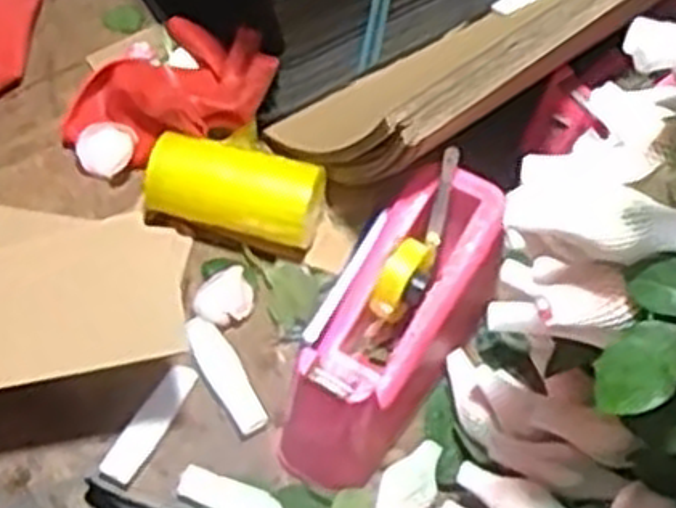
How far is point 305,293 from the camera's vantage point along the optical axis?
76.5 cm

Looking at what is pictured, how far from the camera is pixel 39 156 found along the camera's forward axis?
83.3cm

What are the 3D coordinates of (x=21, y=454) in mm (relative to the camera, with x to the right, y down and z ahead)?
(-207, 130, 703)

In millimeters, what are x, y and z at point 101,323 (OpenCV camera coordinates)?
(-145, 43, 662)

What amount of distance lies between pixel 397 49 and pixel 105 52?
0.245 metres

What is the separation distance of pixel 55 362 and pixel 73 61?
33.4 centimetres

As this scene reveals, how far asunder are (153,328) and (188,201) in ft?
0.451

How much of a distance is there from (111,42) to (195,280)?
9.93 inches

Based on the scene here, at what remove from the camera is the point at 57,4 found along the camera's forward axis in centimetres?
92.6

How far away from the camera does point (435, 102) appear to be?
665 millimetres

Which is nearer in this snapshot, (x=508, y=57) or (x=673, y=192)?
(x=673, y=192)

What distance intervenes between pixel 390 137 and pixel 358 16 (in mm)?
184

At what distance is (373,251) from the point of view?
69.6 cm

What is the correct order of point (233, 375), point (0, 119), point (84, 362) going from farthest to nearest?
point (0, 119) → point (233, 375) → point (84, 362)

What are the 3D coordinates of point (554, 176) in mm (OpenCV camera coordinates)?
(105, -38, 527)

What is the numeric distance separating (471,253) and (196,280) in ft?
0.678

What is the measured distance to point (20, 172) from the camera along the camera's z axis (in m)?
0.827

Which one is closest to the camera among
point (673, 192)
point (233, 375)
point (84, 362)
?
point (673, 192)

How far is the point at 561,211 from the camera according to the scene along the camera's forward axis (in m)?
0.501

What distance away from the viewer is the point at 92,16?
92.2cm

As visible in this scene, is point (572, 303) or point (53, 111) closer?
point (572, 303)

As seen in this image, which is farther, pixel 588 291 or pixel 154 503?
pixel 154 503

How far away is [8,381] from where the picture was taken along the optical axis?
2.125 feet
